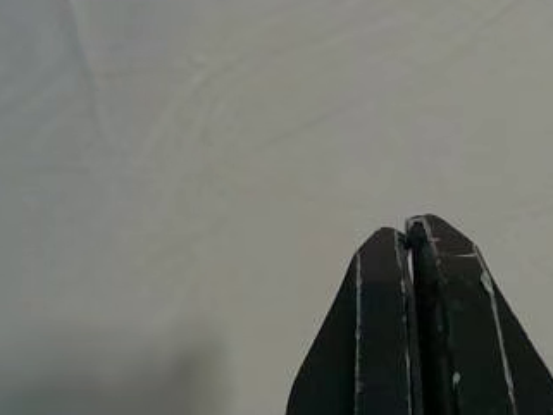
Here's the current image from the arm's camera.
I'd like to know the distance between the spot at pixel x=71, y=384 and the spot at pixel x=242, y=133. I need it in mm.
They're about 140 millimeters apart.

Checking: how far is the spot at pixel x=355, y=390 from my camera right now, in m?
Roughly 0.073 meters.

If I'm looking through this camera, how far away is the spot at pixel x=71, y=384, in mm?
About 335 millimeters from the camera.

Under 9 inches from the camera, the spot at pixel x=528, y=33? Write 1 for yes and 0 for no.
0

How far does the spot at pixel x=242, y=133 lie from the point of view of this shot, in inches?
Maybe 13.7 inches.

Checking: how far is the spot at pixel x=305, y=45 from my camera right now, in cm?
35.2 centimeters from the camera.

